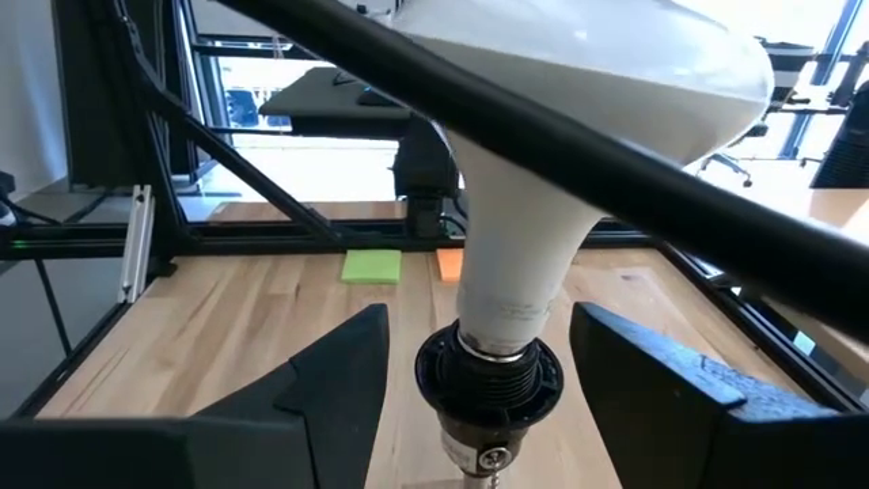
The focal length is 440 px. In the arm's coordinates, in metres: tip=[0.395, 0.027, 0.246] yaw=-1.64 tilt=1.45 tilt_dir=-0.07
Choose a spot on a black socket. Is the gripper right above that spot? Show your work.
Black socket: at (488, 376)
Where the gripper would land: (484, 320)
Offset right in the image ≈ 0.006 m
Offset up in the image ≈ 0.016 m (as if seen from straight overhead; perspective puts the point's pixel below the landing spot)
Image right, in the arm's axes = (cos(yaw), sin(yaw)) = (cos(-1.64), sin(-1.64)) = (-0.069, -0.998)
Image up, in the arm's axes = (-sin(yaw), cos(yaw)) = (0.998, -0.069)
Move = offset right × image right + offset up × image up = 0.006 × (-0.069, -0.998) + 0.016 × (0.998, -0.069) = (0.016, -0.007) m
New position = tip + move = (0.395, 0.027) + (0.016, -0.007) = (0.411, 0.020) m
Length of the move = √(0.016² + (-0.007)²) = 0.017 m
Lined up (within 0.02 m)? 0.017 < 0.02, so yes
